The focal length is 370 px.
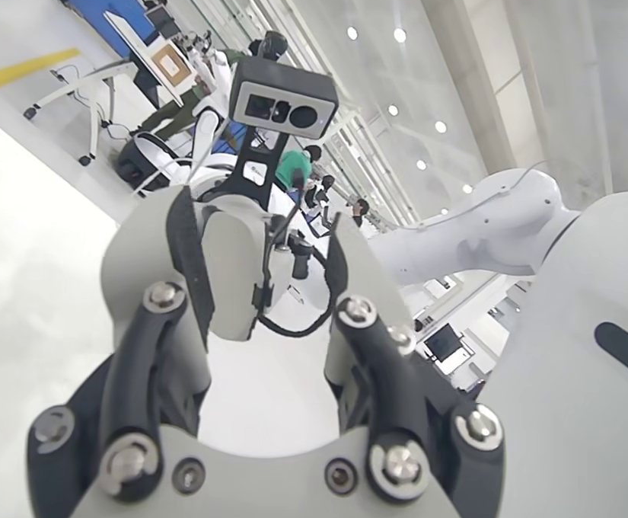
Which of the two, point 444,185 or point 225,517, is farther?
point 444,185

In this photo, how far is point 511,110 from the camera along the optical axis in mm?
4673

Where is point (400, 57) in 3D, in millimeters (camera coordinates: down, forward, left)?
(-2950, 5222, -1285)

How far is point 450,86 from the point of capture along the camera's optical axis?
521.9cm

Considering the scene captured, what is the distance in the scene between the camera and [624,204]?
375 mm

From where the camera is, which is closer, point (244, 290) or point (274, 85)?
point (244, 290)

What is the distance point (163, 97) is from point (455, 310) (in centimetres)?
472.3

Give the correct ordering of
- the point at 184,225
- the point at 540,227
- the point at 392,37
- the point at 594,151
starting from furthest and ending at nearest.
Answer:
the point at 392,37 → the point at 594,151 → the point at 540,227 → the point at 184,225

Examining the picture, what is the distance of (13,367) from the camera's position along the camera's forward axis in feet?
0.90

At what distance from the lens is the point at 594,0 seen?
9.539ft

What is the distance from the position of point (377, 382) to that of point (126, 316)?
0.06 metres

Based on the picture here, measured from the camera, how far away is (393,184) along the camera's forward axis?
6.51 m

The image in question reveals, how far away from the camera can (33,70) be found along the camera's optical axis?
218.9 cm

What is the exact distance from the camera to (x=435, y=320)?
216.85 inches

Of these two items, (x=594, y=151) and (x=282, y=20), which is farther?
(x=282, y=20)

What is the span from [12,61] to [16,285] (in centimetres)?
273.7

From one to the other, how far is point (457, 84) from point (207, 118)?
13.363ft

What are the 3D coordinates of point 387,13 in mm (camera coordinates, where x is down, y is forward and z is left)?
(-3326, 4721, -1022)

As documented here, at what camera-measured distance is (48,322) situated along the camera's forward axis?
334 millimetres

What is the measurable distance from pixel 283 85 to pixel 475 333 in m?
6.14

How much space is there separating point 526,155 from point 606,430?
5734 mm

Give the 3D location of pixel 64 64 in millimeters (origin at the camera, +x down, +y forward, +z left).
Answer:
(-1708, 2747, 2193)

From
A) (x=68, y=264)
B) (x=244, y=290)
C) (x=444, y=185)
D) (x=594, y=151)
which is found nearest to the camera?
(x=244, y=290)
